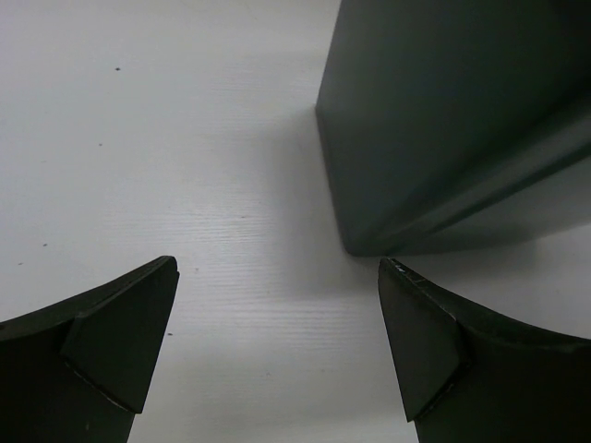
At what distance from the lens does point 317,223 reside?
0.402 m

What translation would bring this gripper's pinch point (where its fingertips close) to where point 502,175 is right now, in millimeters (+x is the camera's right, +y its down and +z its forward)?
(108, -40, 23)

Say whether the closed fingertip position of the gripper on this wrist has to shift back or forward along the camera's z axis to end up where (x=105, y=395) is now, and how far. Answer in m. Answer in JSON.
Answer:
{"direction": "back", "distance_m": 0.057}

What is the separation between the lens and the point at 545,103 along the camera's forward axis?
0.428 ft

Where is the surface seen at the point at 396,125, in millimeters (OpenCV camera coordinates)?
(71, -65, 237)

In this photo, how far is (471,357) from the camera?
75 mm

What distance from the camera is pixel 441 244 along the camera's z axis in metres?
0.343

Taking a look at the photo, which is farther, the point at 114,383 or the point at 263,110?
the point at 263,110

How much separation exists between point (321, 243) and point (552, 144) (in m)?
0.267

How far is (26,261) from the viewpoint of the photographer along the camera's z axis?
34.5cm

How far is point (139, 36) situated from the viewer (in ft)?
1.449

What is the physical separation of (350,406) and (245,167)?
0.888 feet

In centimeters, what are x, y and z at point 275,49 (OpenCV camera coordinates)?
(-1.7, -22.8, 46.7)

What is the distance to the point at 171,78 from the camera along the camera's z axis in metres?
0.430

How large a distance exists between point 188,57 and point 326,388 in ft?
1.339

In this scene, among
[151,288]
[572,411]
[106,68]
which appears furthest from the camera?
[106,68]

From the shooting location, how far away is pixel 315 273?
1.257 ft

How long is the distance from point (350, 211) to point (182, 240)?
173 mm

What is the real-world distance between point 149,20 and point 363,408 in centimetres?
51.0

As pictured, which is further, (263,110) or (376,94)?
(263,110)

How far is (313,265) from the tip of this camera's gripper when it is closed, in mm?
240

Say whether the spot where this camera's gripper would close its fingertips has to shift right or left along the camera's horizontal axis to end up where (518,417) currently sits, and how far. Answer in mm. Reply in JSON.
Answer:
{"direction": "right", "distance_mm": 46}

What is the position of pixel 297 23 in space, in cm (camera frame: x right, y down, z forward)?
(1.3, -27.2, 48.6)

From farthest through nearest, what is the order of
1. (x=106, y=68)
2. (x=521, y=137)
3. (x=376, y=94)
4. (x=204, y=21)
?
1. (x=204, y=21)
2. (x=106, y=68)
3. (x=376, y=94)
4. (x=521, y=137)

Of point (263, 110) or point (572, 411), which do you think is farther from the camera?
point (263, 110)

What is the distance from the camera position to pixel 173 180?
39.2 centimetres

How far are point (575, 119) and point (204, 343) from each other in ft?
1.057
